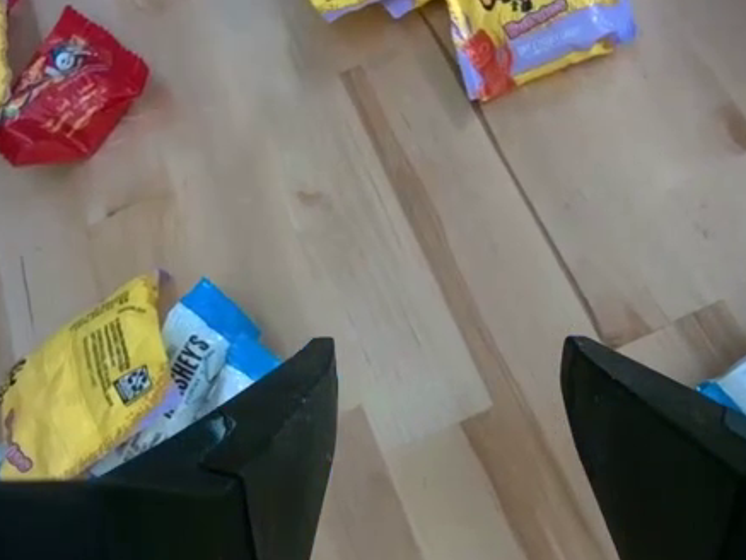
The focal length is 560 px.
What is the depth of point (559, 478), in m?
0.19
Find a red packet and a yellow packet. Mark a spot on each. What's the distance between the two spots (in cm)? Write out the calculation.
Red packet: at (79, 87), depth ≈ 24.9 cm
Yellow packet: at (86, 388), depth ≈ 19.0 cm
Gap in the image plane ≈ 13.0 cm
Depth gap = 24.9 - 19.0 = 5.9 cm
Total distance = √(gap in the image plane² + depth gap²) = √(13.0² + 5.9²) = 14.3 cm
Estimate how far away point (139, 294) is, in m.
0.21
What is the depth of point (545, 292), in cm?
20.3
